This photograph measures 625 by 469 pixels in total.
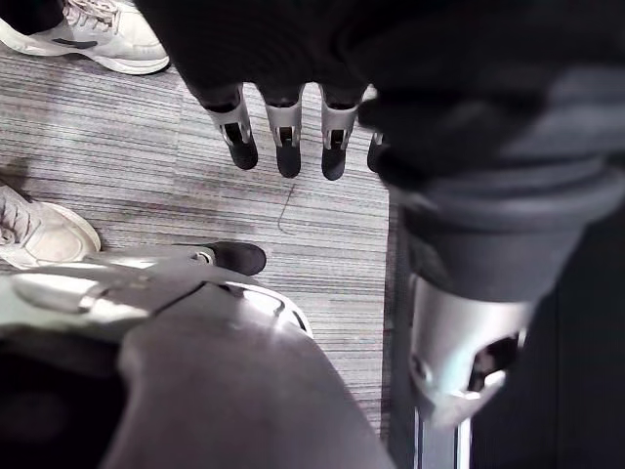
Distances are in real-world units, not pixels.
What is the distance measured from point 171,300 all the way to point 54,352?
0.040 m

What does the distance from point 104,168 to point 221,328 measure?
22.06 inches

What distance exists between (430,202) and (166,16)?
0.238 feet

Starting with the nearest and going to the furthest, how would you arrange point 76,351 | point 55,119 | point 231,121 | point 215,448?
point 215,448 → point 76,351 → point 231,121 → point 55,119

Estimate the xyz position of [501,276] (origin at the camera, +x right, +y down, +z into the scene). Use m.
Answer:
(0.040, 0.007, 0.066)

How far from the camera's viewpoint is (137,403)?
0.071 meters

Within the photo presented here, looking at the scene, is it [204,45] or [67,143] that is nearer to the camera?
[204,45]

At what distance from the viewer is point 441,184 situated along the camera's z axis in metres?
0.060

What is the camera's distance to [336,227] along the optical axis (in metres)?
0.637

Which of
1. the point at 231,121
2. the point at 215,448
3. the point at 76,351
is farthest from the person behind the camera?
the point at 231,121

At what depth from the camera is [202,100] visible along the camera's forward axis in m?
0.115

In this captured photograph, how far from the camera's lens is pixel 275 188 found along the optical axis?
0.607 metres

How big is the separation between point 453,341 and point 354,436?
0.135 ft

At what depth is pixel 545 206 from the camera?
0.055 m

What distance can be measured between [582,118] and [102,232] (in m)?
0.625

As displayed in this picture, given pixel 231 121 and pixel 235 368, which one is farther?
pixel 231 121

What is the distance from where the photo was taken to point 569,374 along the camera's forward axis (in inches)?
22.26

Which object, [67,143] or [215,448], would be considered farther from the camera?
[67,143]

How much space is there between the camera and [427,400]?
0.308 feet

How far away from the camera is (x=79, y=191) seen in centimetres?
50.6

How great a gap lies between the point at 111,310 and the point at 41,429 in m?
0.038

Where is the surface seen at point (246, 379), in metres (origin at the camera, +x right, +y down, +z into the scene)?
(-0.022, 0.040, 0.087)

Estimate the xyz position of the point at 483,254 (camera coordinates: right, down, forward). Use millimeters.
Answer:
(35, 2, 64)
